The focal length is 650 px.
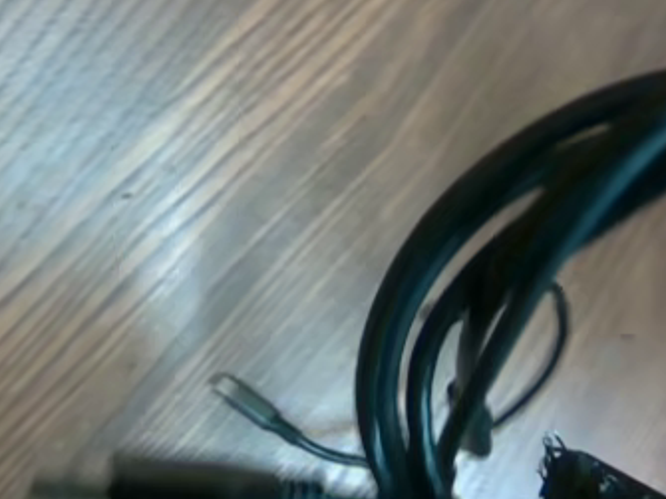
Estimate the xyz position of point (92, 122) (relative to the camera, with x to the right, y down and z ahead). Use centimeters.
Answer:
(-10.4, -5.5, 26.8)

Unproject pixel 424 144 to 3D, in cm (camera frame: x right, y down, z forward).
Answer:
(4.3, -5.2, 32.7)

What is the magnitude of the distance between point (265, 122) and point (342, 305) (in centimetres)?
9.3

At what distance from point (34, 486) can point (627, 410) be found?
0.998ft

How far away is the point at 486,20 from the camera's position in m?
0.341

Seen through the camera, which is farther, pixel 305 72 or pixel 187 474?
pixel 305 72

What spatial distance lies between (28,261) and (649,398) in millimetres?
330

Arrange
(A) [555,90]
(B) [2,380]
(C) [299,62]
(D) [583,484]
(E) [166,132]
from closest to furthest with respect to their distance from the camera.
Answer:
1. (D) [583,484]
2. (B) [2,380]
3. (E) [166,132]
4. (C) [299,62]
5. (A) [555,90]

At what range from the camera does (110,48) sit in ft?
0.888

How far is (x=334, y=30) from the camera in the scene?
0.310 m

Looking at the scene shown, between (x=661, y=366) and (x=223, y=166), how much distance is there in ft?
0.869

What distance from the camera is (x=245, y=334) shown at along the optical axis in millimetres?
293

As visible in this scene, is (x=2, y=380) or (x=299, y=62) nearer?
(x=2, y=380)

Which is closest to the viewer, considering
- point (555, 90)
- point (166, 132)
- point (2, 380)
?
point (2, 380)

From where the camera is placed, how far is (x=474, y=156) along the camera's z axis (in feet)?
1.108

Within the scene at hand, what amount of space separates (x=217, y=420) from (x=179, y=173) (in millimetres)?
112

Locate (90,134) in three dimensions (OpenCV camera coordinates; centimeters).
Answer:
(-10.5, -5.0, 26.7)

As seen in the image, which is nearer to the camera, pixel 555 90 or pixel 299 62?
pixel 299 62

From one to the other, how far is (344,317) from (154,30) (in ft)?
0.517

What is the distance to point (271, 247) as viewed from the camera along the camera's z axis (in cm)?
29.8

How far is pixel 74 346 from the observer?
26.4 centimetres

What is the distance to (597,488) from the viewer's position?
0.292 feet

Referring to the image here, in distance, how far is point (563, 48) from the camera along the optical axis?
1.173 ft
